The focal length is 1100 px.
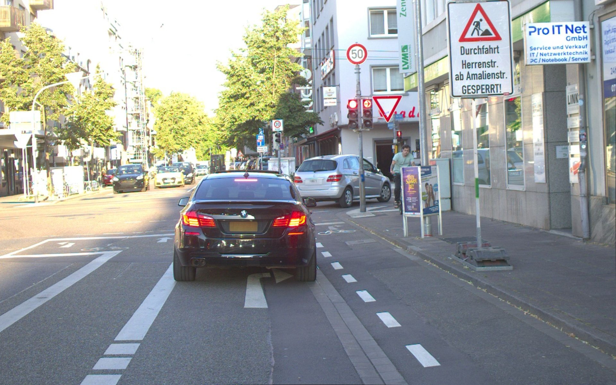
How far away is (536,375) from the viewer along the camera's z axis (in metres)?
7.71

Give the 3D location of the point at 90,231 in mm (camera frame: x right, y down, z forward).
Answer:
(-5063, 993, 25890)

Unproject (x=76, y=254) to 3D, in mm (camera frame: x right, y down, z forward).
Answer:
(-4090, 1172, 19588)

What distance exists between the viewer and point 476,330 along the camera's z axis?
385 inches

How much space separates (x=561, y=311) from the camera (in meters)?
10.0

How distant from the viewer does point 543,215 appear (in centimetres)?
1978

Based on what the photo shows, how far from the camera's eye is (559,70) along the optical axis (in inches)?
742

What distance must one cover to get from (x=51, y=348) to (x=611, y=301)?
17.2 ft

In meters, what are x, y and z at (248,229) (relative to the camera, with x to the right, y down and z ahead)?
(-0.71, 0.51, 13.57)

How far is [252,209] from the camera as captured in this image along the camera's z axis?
13.6 metres

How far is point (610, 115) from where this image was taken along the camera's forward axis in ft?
52.4

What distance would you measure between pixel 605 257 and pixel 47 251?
10550mm

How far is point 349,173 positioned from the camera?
33094mm

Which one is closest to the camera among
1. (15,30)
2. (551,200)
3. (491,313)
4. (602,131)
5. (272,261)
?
(491,313)

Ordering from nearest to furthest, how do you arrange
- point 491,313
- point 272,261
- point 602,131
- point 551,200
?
1. point 491,313
2. point 272,261
3. point 602,131
4. point 551,200

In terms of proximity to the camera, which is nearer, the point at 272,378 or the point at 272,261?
the point at 272,378

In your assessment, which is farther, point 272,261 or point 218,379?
point 272,261

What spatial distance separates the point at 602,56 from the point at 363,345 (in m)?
8.38

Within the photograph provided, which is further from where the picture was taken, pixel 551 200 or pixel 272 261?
pixel 551 200

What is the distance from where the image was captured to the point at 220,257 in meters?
13.5

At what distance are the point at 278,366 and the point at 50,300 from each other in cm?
490

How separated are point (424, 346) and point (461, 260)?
18.4 ft

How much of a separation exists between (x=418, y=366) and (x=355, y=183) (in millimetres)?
24994
